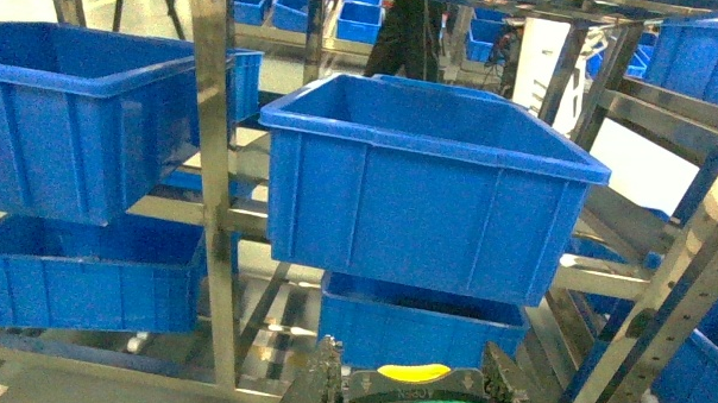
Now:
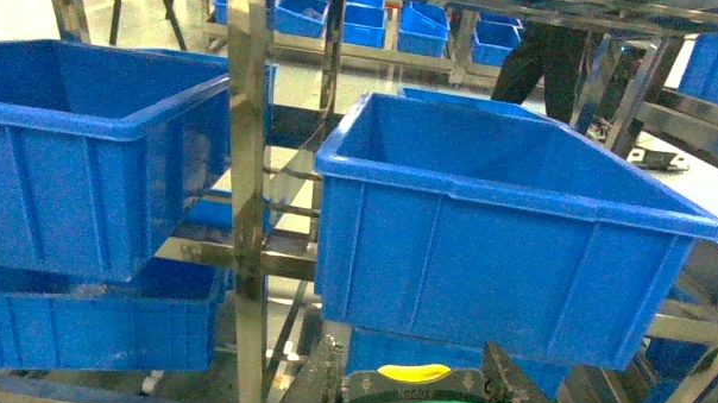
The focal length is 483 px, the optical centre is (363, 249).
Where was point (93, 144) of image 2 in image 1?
[72, 99]
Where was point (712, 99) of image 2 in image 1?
[672, 88]
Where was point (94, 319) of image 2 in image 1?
[83, 280]
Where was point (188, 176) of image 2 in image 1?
[164, 140]
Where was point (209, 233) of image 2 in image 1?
[182, 193]
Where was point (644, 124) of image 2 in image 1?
[608, 111]
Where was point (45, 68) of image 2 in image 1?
[41, 47]
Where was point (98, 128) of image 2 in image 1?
[76, 85]
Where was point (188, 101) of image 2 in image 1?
[162, 71]
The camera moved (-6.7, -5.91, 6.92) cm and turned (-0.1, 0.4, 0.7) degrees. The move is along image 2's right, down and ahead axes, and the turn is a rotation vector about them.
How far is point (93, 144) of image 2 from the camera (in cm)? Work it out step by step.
In image 1: (72, 99)
Lens distortion: small
Without the rotation = (72, 99) rotated by (0.1, -0.4, -0.7) degrees = (65, 101)
Shift in y = 101 - 144 = -43 px
Pixels from centre = 101 - 249 = -148 px
Depth = (focal length · move down - pixels from centre · move ahead) / shift = (483 · (-5.91) - (-148) · 6.92) / (-43) = (-2854.53 - (-1024.16)) / (-43) = -1830.37 / (-43) = 42.6 cm
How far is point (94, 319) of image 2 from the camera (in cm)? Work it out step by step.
In image 1: (83, 280)
Lens distortion: small
Without the rotation = (83, 280) rotated by (0.1, -0.4, -0.7) degrees = (79, 283)
Shift in y = 283 - 319 = -36 px
Pixels from centre = 283 - 249 = 34 px
Depth = (focal length · move down - pixels from centre · move ahead) / shift = (483 · (-5.91) - 34 · 6.92) / (-36) = (-2854.53 - 235.28) / (-36) = -3089.81 / (-36) = 85.8 cm
